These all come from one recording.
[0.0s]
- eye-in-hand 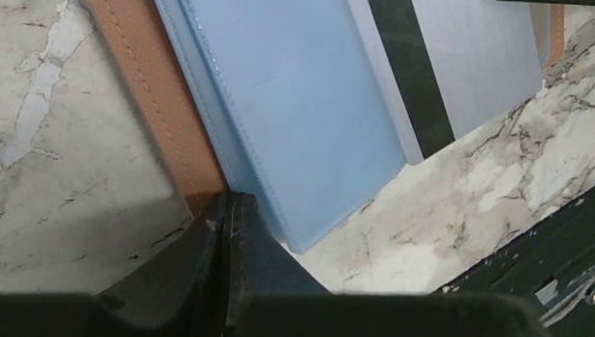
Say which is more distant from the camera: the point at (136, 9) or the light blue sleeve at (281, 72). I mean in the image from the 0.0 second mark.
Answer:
the light blue sleeve at (281, 72)
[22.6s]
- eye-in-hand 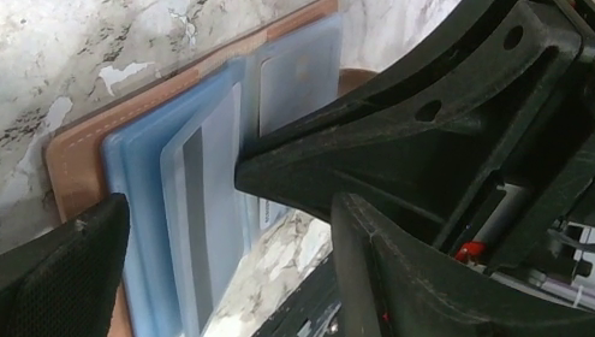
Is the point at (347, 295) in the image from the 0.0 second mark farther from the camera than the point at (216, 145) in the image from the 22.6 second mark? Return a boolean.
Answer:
false
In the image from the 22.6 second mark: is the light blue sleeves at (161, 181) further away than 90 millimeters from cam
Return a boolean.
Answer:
true
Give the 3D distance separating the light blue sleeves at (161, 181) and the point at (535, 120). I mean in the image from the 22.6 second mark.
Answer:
around 114 millimeters
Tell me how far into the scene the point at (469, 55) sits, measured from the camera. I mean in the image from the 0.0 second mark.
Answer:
around 172 millimeters
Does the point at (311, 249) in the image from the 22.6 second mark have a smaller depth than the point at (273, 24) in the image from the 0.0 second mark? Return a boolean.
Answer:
false
